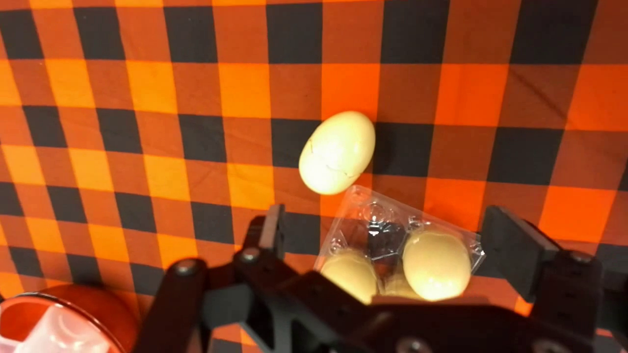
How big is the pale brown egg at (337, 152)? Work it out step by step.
Actual span: about 6.2 cm
Edge pixels: (311, 190), (364, 115)
Span in pixels = sqrt((364 - 311)^2 + (190 - 115)^2) = 92 px
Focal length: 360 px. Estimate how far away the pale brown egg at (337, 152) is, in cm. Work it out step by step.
Depth = focal length * actual span / span in pixels = 360 * 6.2 / 92 = 24.3 cm
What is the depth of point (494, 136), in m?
0.249
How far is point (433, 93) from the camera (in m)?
0.249
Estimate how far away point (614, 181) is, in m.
0.241
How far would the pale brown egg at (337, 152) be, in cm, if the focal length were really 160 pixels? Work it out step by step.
Depth = focal length * actual span / span in pixels = 160 * 6.2 / 92 = 10.8 cm
